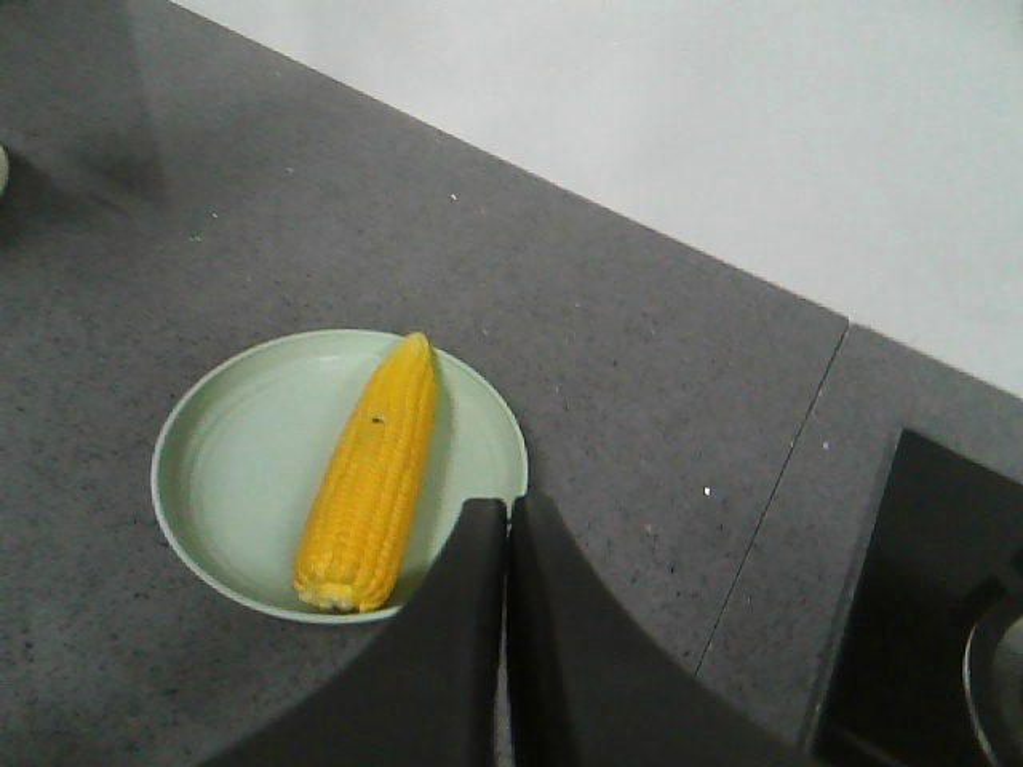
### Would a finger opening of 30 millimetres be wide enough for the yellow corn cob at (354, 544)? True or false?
False.

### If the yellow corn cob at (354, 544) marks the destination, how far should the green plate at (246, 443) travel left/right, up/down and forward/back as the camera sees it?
76 millimetres right, 38 millimetres down and 79 millimetres back.

